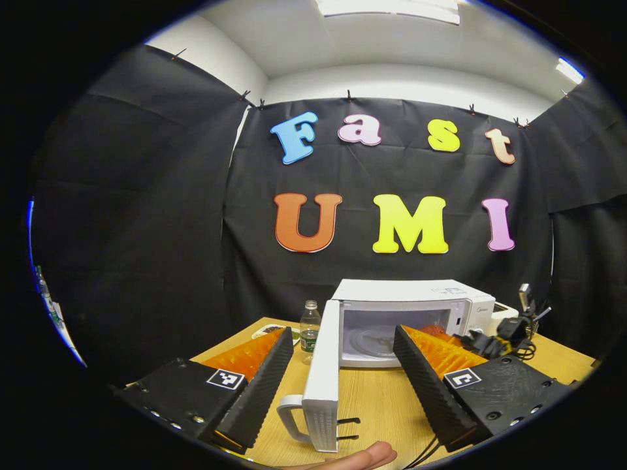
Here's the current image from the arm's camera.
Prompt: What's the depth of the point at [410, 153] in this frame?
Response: about 34.0 inches

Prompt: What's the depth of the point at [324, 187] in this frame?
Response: about 36.2 inches

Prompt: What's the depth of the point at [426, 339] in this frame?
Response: about 4.1 inches

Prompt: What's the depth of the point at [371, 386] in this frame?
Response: about 13.8 inches

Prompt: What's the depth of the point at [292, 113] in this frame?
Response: about 39.3 inches

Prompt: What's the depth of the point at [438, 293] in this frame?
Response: about 16.6 inches

